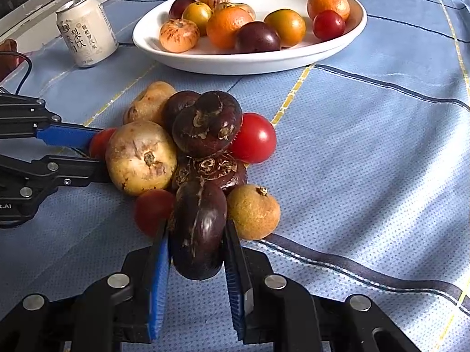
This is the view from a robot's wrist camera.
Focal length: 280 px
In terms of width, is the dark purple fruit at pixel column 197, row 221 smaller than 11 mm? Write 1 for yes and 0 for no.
0

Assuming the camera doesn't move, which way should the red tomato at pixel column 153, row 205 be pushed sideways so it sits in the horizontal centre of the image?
Right.

